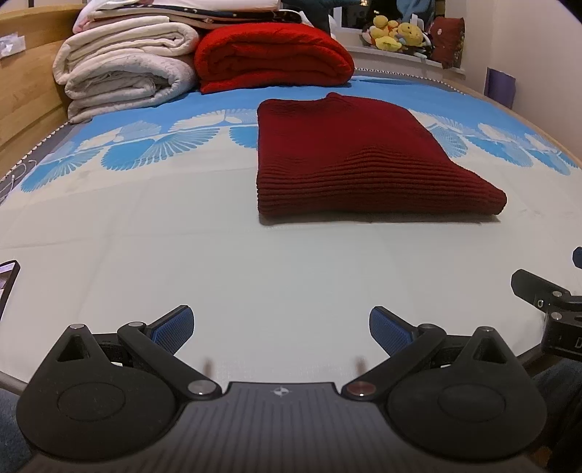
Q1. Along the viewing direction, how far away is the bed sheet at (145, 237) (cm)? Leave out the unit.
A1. 30.5

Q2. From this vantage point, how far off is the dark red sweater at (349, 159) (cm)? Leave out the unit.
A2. 29.5

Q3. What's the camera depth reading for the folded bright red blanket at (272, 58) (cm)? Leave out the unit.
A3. 81.1

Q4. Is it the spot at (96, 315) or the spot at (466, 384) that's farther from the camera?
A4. spot at (96, 315)

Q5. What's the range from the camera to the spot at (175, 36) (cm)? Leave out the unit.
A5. 73.5

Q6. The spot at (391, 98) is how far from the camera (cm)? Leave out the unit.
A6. 82.8

